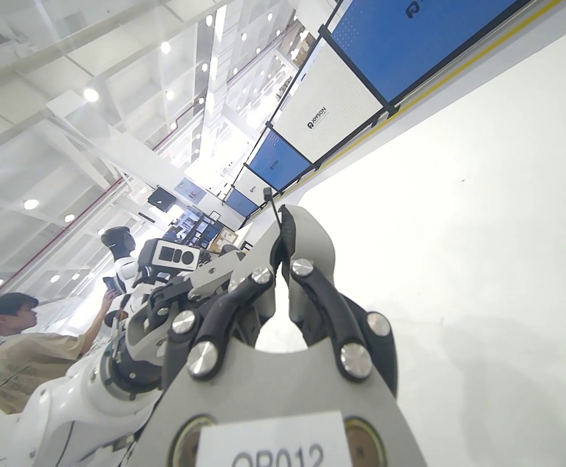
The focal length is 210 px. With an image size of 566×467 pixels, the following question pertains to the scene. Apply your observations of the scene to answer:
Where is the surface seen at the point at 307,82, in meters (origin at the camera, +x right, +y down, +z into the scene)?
(0.250, -1.670, 2.354)

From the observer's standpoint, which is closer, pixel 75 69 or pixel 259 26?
pixel 75 69

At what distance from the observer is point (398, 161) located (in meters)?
0.401

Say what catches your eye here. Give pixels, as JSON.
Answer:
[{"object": "zip tie", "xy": [273, 205]}]

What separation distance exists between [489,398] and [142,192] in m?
7.643

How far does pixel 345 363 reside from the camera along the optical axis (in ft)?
0.200

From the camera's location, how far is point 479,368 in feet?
0.476

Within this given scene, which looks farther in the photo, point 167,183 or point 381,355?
point 167,183

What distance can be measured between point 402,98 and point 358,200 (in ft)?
7.644

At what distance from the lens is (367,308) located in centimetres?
25.4

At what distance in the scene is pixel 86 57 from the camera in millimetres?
3891

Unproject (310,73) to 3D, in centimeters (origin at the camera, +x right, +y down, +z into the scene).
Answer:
(27.5, -170.4, 226.0)

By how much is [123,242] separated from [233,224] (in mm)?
4460

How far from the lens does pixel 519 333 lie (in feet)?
0.459

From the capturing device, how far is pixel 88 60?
153.86 inches

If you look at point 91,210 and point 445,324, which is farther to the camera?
point 91,210

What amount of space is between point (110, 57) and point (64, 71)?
0.877 m

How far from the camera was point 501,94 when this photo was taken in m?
0.284
